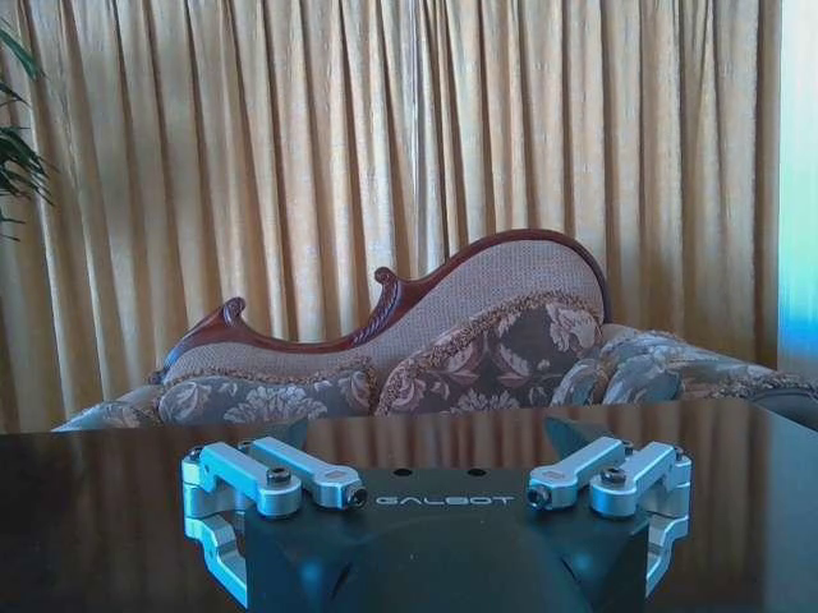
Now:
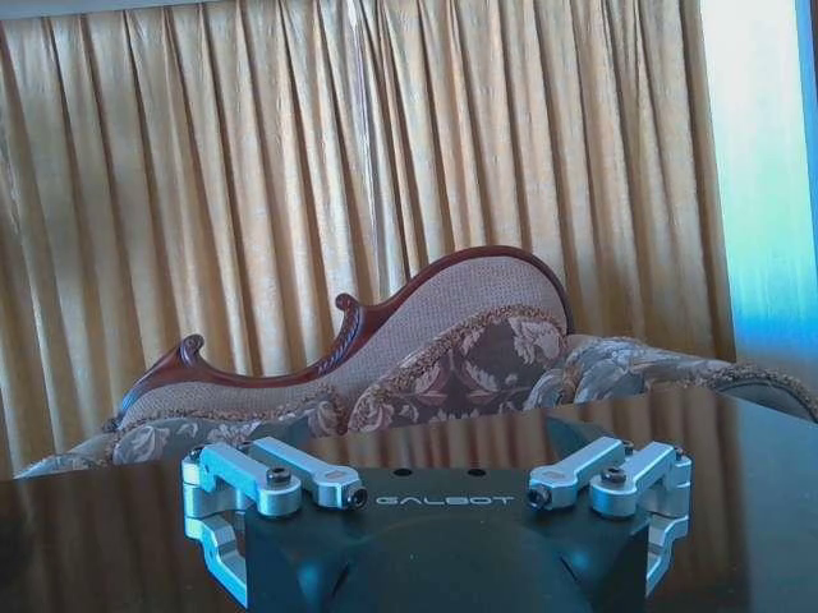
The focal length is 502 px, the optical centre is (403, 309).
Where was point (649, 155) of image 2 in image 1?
[708, 141]
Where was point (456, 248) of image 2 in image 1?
[498, 228]
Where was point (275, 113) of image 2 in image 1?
[325, 79]
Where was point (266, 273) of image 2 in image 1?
[307, 241]
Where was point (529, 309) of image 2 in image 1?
[567, 296]
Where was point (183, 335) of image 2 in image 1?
[225, 296]
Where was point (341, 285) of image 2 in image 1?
[381, 257]
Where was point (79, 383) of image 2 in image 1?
[126, 334]
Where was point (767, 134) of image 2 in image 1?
out of view
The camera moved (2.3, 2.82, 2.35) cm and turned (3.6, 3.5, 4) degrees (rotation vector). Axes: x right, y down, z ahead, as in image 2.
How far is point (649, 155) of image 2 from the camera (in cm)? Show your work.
Same point in image 1: (708, 141)
Lens distortion: small
Corrected for the turn = (708, 141) rotated by (-3.6, -3.5, -4) degrees = (652, 162)
Parallax in y = 162 − 155 = 7 px, too small to triangulate
Depth ≈ 240.4 cm
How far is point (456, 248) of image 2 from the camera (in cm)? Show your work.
Same point in image 1: (498, 228)
Lens distortion: small
Corrected for the turn = (498, 228) rotated by (-3.6, -3.5, -4) degrees = (461, 255)
Parallax in y = 255 − 248 = 7 px, too small to triangulate
Depth ≈ 237.8 cm
